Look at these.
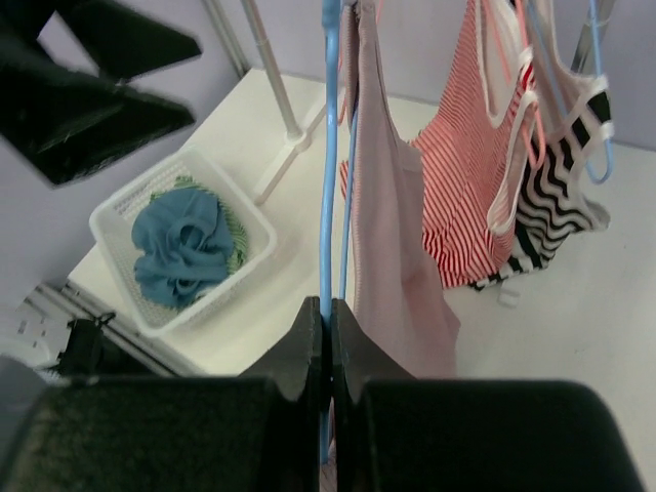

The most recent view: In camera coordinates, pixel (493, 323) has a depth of 61.5 cm.
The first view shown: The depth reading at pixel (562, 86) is 40.4 cm.
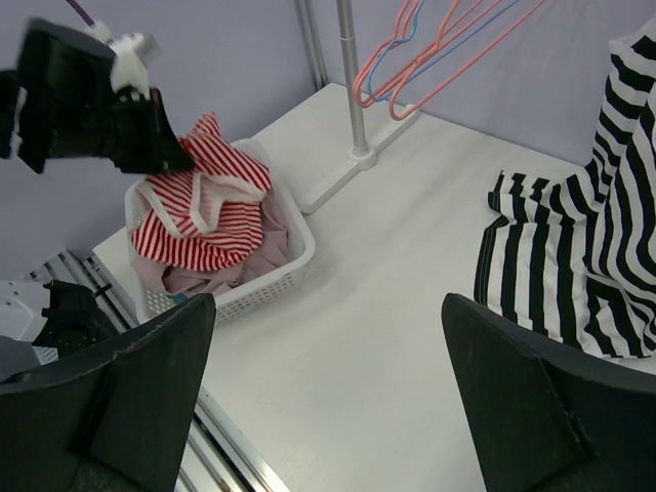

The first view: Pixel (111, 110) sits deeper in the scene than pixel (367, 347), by 12.1 cm.
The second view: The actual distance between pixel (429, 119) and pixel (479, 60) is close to 17.6 cm.
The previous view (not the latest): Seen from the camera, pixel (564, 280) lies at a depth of 62.4 cm.
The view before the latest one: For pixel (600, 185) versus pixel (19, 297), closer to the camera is pixel (600, 185).
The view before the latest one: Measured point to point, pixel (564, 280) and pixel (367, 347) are 63.9 cm apart.
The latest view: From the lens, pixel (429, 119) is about 87.7 cm away.
